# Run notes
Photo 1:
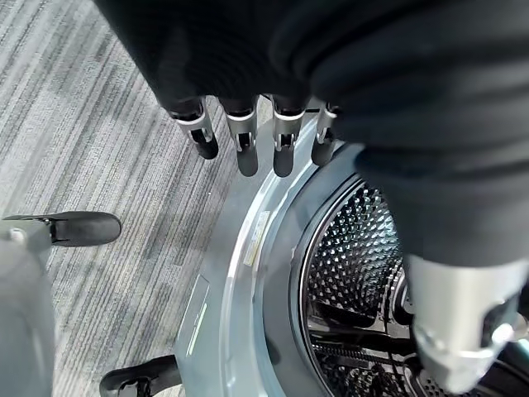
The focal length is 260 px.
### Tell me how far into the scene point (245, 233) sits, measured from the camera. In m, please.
~0.391 metres

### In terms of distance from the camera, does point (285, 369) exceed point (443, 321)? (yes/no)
yes

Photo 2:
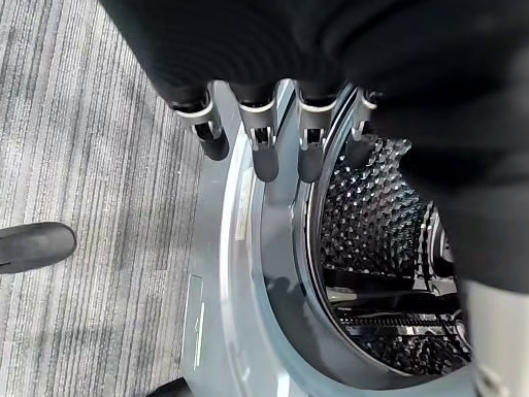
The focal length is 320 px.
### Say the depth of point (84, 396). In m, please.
~0.504 metres

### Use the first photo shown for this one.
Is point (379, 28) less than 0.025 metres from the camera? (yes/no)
no

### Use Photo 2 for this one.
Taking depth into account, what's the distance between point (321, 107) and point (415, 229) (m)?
~0.557 metres

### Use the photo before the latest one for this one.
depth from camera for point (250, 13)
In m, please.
~0.049 metres

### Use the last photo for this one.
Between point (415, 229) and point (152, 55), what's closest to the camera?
point (152, 55)

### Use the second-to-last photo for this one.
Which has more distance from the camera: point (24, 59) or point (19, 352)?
point (24, 59)

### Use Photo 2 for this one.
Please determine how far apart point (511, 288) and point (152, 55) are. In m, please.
~0.088 metres

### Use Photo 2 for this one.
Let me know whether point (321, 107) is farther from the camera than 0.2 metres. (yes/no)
no

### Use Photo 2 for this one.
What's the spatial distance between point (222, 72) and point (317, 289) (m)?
~0.266 metres

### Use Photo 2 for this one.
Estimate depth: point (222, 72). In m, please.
~0.082 metres

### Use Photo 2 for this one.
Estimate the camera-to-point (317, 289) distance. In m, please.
~0.311 metres

